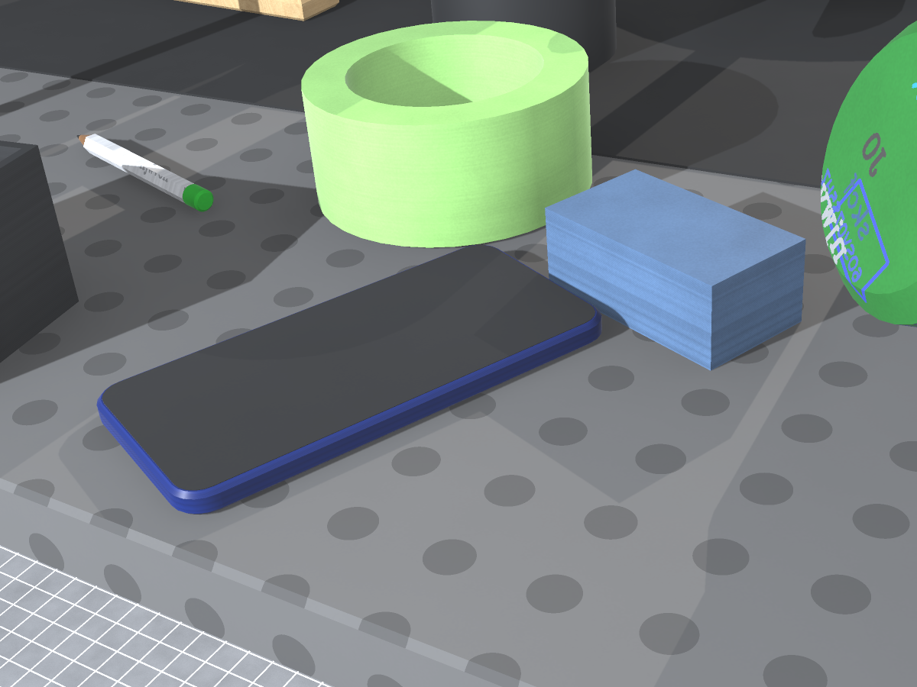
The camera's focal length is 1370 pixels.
At what distance from the camera does the phone at (340, 375) appear in cm?
Estimated at 42.0cm.
Please tell me whether the block at (677, 266) or the pencil at (148, 172) is farther from the camera.
It would be the pencil.
Please tell me the depth of the spot at pixel (779, 303) as seen from the camera. [cm]
Looks like 42.8cm.
Compute the depth of the spot at pixel (680, 420) in camera coordinates. [cm]
That's 39.9cm.
How far from the pencil at (148, 172) is the phone at (340, 375) in cm?
My estimate is 19.1cm.
I need to know: is the spot at pixel (463, 569) nearer the camera than the spot at pixel (536, 229) is? (Y/N)
Y
Estimate the true distance between the spot at pixel (334, 101) and the block at (677, 266). [cm]
~15.6cm
